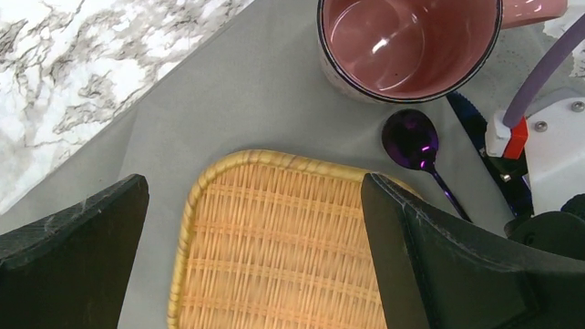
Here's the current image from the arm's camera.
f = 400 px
In the gripper's forward direction, the gap from the tips to the purple utensil at 409,134 measures 0.100 metres.
The fingertips would draw even with the wicker plate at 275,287 after a forward move of 0.029 metres.
The approach-axis offset between the TCP and the mug is 0.172 metres.
